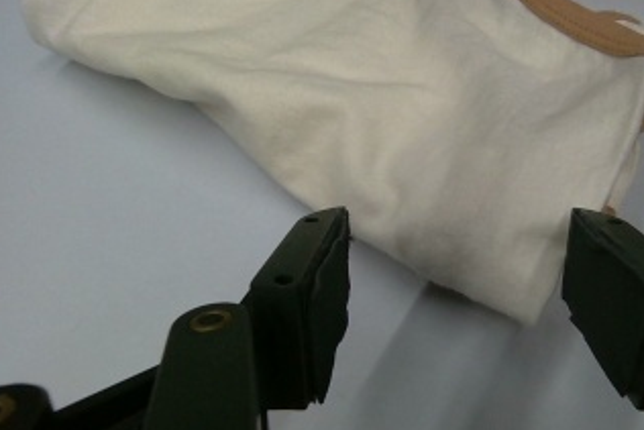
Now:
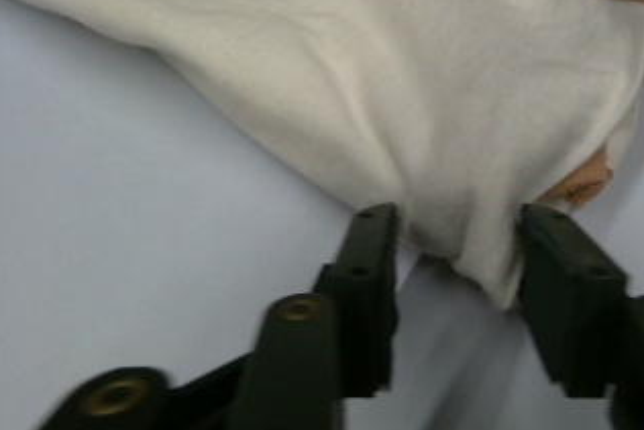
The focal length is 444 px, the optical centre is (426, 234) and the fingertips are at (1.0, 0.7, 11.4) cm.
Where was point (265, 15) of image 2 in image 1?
[299, 69]
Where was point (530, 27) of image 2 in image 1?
[543, 84]
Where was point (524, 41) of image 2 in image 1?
[533, 96]
